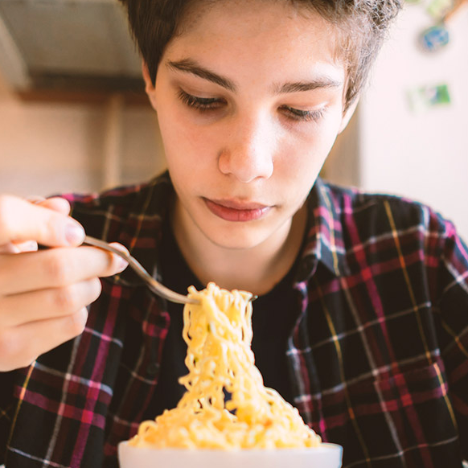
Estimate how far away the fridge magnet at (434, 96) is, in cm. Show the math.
Endpoints: (418, 93), (449, 93)
Physical span ≈ 8.0 cm
Span in the image = 449 - 418 = 31 px
Focal length ≈ 660 px
Depth = focal length · physical span / span in the image = 660 · 8.0 / 31 = 170.3 cm
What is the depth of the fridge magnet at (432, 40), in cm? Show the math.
Endpoints: (418, 38), (449, 38)
Physical span ≈ 8.0 cm
Span in the image = 449 - 418 = 31 px
Depth = focal length · physical span / span in the image = 660 · 8.0 / 31 = 170.3 cm
